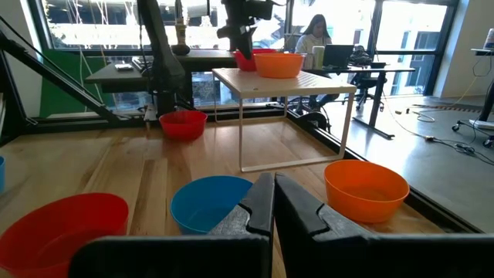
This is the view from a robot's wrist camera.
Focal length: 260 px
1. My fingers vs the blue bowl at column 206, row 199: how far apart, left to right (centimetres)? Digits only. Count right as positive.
-7.8
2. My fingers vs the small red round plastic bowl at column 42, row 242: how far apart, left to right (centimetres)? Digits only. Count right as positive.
-25.8
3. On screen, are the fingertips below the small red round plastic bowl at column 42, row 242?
no
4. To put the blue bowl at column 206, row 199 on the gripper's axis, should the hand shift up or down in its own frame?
down
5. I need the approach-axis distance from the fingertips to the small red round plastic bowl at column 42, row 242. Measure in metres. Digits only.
0.142
